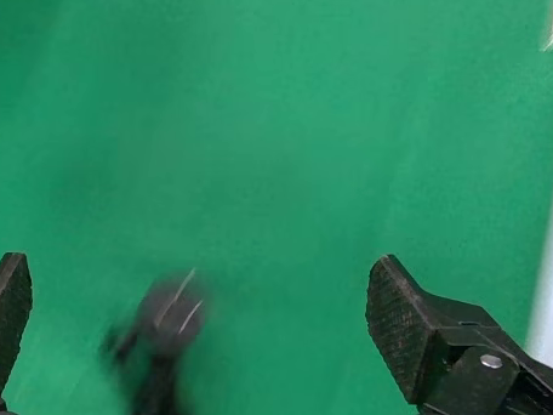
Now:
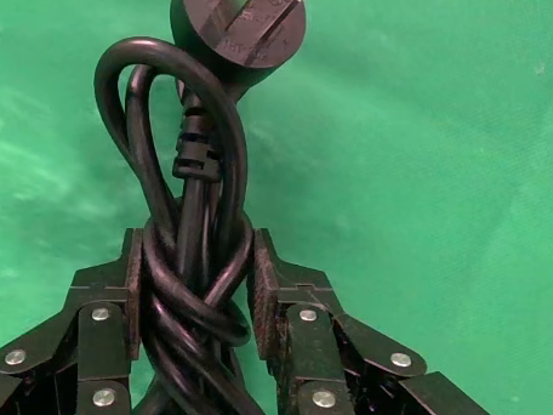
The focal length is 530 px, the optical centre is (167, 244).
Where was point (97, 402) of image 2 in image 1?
on the gripper
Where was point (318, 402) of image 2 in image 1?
on the gripper
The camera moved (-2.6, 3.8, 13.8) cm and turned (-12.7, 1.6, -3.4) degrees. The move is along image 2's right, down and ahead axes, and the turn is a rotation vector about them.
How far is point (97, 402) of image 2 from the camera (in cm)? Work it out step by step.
Same point in image 1: it moves with the camera, so can't triangulate
Estimated depth ≈ 9.5 cm
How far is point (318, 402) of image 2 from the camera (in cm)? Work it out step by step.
Same point in image 1: it moves with the camera, so can't triangulate
Estimated depth ≈ 9.6 cm
